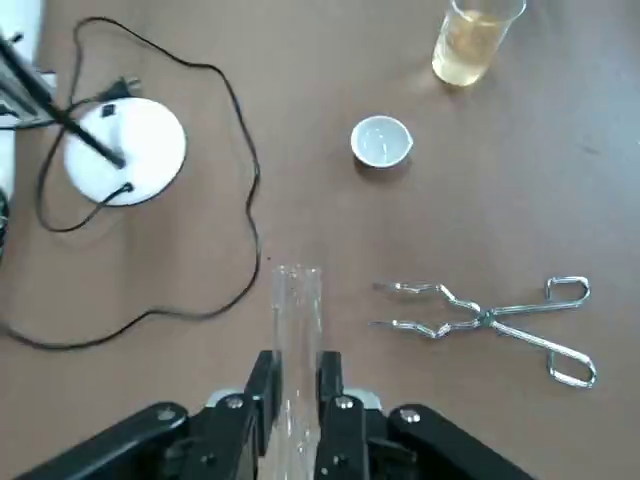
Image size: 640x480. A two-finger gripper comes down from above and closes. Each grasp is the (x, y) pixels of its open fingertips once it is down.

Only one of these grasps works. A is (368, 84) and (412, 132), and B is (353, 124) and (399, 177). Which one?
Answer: B

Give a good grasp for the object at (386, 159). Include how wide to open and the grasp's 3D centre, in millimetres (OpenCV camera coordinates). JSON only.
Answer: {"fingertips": [[342, 140], [417, 157]], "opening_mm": 90, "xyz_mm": [68, -112, 453]}

